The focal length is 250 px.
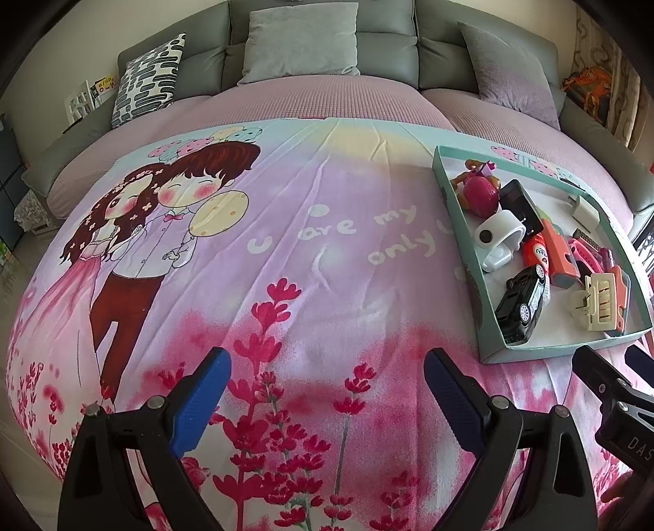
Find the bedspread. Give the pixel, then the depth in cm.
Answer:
[286,245], 19.7 cm

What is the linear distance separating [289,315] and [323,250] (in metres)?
0.060

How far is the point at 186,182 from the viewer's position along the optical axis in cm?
25.8

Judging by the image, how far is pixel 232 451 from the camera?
0.110 meters

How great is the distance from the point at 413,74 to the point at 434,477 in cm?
109.4

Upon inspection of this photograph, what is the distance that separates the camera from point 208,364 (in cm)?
9.3

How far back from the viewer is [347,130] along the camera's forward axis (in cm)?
31.4

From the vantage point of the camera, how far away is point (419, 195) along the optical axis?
0.229 m

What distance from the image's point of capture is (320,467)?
0.350 ft

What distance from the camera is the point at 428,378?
106 mm

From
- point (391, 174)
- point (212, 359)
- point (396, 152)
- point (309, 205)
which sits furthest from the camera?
point (396, 152)

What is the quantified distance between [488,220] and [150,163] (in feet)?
1.491

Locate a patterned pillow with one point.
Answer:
(147,78)

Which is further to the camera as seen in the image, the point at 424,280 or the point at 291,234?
the point at 291,234

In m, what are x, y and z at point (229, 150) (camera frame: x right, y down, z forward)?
(-0.132, -0.178, 0.291)

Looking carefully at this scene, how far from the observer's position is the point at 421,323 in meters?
0.156

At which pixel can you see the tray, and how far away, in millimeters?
(531,353), 116 millimeters

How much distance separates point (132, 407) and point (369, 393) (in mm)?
163

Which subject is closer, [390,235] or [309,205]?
[390,235]

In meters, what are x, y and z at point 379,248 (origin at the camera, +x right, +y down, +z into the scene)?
(0.042, -0.026, 0.193)
